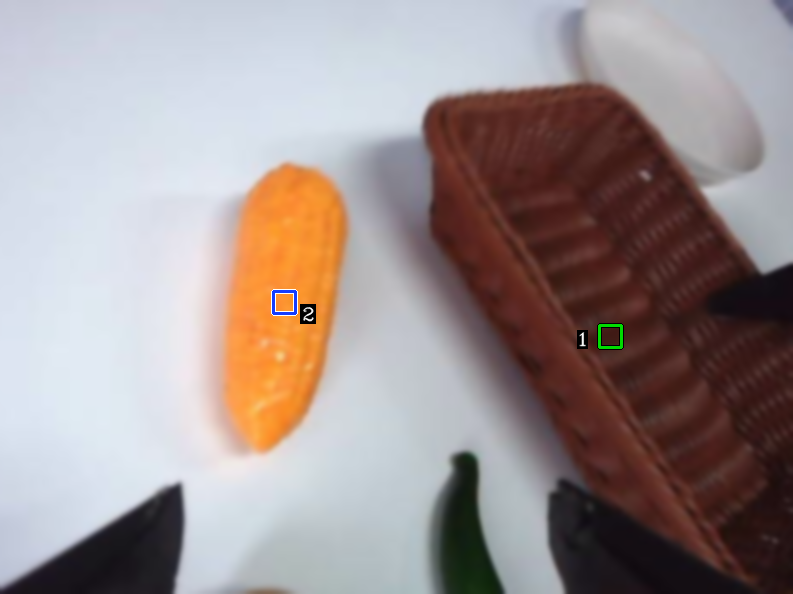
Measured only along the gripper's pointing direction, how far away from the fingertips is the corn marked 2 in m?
0.178 meters.
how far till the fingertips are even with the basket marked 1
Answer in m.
0.297 meters.
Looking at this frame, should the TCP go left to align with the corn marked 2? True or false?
True.
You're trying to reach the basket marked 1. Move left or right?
Right.
